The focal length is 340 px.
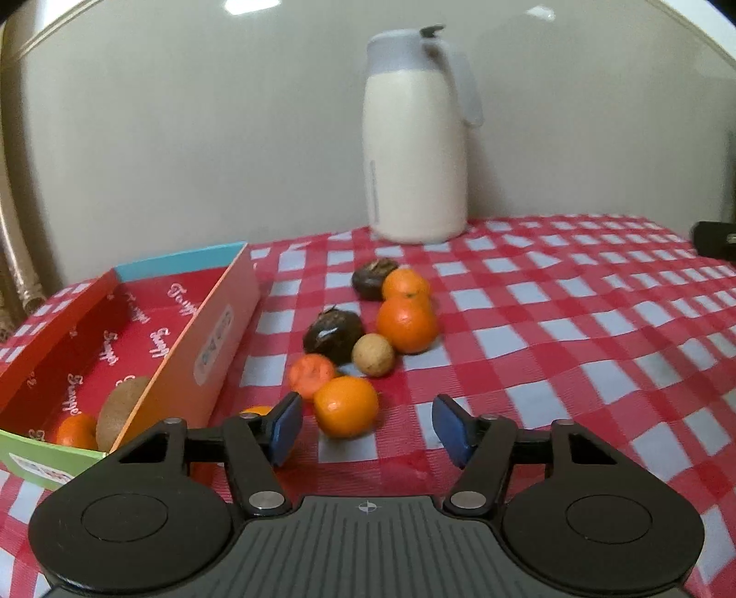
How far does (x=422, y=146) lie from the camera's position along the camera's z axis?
34.2cm

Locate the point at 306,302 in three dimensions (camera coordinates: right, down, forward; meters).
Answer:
(-0.056, -0.013, 0.307)

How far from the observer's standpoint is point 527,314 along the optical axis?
257mm

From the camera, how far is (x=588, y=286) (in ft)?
0.940

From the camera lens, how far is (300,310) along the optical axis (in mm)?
297

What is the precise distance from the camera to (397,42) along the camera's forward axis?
288mm

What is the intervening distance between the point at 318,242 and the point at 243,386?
0.247 meters

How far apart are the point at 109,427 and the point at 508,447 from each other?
170 mm

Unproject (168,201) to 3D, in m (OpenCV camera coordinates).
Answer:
(-0.322, -0.188, 0.465)

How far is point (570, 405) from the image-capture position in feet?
0.562

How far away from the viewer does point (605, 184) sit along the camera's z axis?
0.509 m

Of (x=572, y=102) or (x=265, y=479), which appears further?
(x=572, y=102)

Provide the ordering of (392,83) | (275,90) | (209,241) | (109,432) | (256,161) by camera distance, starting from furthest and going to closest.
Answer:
1. (209,241)
2. (256,161)
3. (275,90)
4. (392,83)
5. (109,432)

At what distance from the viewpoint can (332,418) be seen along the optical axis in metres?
0.163

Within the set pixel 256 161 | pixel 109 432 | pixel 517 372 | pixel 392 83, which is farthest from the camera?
pixel 256 161

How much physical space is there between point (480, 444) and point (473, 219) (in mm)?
452

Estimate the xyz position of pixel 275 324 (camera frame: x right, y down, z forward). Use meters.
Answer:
(-0.077, 0.005, 0.280)

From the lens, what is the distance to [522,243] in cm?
38.6

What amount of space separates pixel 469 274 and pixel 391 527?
299 millimetres

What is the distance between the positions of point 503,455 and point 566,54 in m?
0.655

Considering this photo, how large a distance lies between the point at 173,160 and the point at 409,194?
37.2cm

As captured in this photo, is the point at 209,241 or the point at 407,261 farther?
the point at 209,241

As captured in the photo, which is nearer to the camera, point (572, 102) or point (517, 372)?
point (517, 372)
